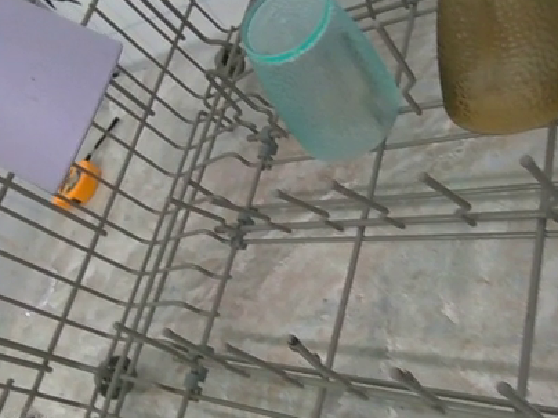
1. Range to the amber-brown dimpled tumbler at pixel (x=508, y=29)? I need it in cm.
24.5 cm
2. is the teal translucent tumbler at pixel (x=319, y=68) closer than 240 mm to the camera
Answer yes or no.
no
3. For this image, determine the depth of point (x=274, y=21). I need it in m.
0.307 m
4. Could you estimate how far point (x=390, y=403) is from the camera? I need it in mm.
309 mm
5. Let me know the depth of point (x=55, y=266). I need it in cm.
64.1 cm
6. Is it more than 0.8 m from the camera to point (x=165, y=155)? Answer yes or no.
no
